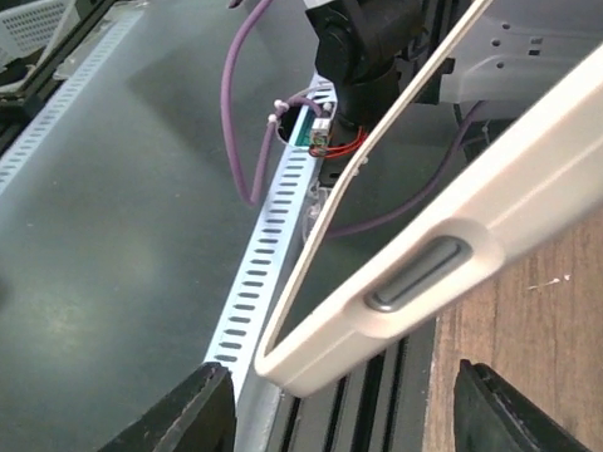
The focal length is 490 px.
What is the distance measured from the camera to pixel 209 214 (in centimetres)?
48.3

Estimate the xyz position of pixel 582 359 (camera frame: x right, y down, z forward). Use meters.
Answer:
(0.187, 0.090, 0.314)

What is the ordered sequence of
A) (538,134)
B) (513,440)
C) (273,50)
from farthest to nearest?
(273,50), (513,440), (538,134)

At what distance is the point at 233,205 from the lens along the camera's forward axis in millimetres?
482

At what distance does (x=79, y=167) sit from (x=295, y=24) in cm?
32.8

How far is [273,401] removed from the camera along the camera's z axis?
35.3 cm

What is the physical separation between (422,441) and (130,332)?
0.831 ft

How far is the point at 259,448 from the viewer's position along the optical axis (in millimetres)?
333

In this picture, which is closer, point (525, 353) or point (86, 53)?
point (525, 353)

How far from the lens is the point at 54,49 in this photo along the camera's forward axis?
0.787 m

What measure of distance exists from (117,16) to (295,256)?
0.594 meters

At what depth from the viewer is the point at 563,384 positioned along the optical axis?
1.013 ft

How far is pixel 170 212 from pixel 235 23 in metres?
0.336

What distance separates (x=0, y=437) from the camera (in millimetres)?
398

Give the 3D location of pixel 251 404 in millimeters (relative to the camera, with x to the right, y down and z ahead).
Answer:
(-8, 29, 82)

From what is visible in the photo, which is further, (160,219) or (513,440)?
(160,219)

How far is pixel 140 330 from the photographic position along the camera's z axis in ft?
1.387

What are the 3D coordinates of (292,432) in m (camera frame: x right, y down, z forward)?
(-0.006, 0.142, 0.341)

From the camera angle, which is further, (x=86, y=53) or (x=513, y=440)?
(x=86, y=53)

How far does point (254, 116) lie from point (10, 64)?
2.634 ft

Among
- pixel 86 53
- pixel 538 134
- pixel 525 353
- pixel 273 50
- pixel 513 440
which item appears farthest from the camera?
pixel 86 53

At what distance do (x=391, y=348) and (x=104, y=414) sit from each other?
224mm

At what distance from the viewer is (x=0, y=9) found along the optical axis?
113.38 inches
